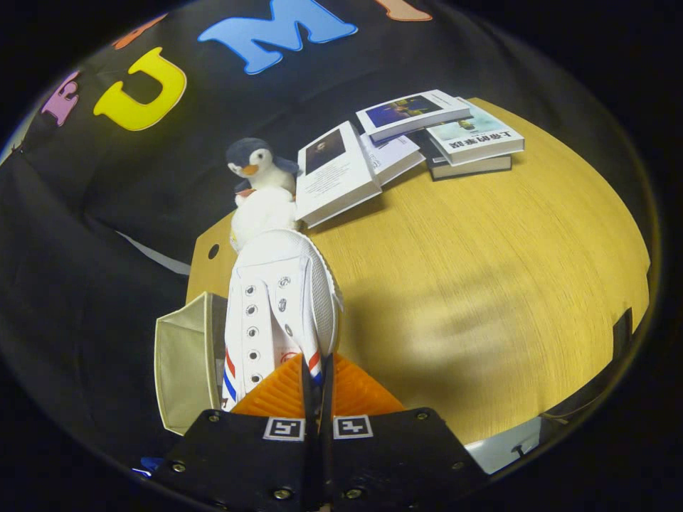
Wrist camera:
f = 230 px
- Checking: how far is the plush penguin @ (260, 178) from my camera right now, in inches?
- 18.6 in.
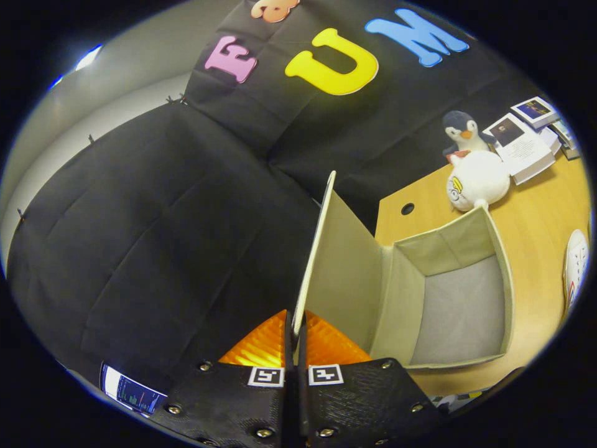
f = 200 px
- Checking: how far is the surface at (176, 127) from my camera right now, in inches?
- 30.9 in.
